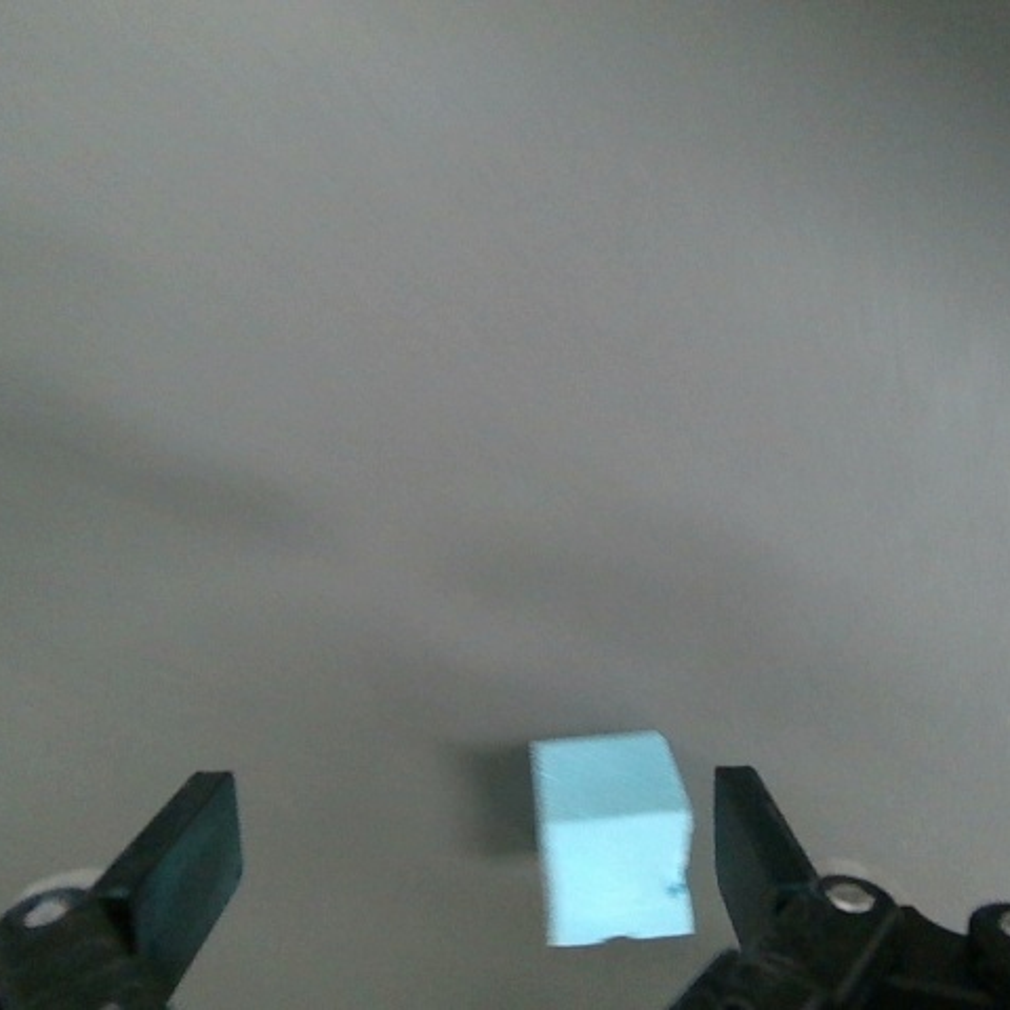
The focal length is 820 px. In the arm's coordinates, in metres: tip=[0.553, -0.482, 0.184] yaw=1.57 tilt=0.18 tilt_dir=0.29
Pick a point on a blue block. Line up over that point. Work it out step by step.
Blue block: pixel (611, 798)
Going straight down, the gripper lands at: (481, 550)
Error right in the image ~ 0.049 m
Error up in the image ~ -0.091 m
Image right, in the arm's axes = (cos(yaw), sin(yaw)) = (cos(1.57), sin(1.57)) = (0.001, 1.000)
Image up, in the arm's axes = (-sin(yaw), cos(yaw)) = (-1.000, 0.001)
Move = error right * image right + error up * image up = 0.049 * (0.001, 1.000) + (-0.091) * (-1.000, 0.001) = (0.091, 0.049) m
Target = tip + move = (0.553, -0.482) + (0.091, 0.049) = (0.644, -0.433) m
Length of the move = sqrt(0.091**2 + 0.049**2) = 0.103 m
Lined up to begin with (within 0.02 m)? 0.103 >= 0.02, so no
